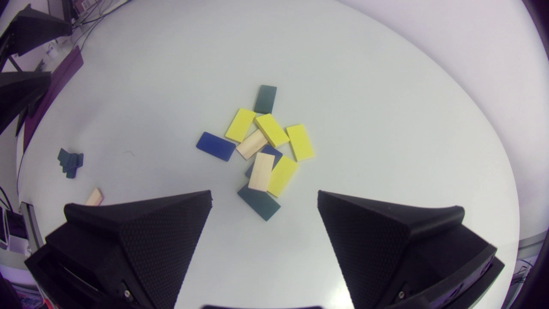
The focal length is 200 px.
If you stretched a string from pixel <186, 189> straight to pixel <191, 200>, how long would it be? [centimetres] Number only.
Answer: 12.5
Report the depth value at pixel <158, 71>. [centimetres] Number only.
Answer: 27.4
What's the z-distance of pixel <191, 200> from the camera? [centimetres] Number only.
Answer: 8.9
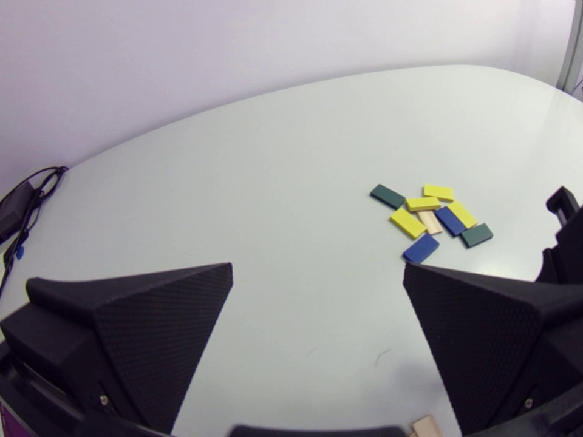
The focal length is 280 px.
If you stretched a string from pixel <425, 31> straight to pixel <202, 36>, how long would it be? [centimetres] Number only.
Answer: 56.0
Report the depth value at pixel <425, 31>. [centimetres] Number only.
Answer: 54.1
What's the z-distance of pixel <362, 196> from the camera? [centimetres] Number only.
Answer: 34.2
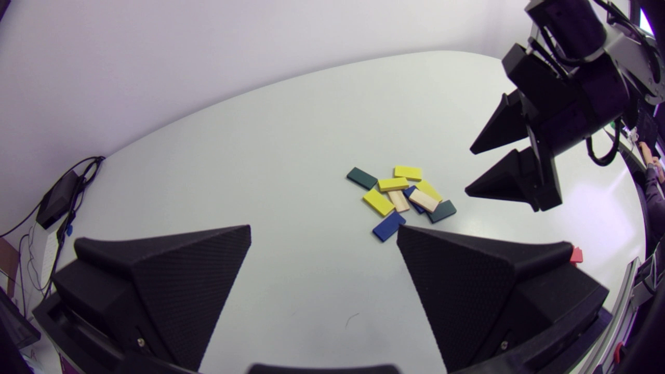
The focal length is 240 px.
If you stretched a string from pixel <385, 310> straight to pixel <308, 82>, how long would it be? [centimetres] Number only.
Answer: 51.5
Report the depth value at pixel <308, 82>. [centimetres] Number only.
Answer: 56.1
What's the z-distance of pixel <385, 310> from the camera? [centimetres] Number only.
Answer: 21.9
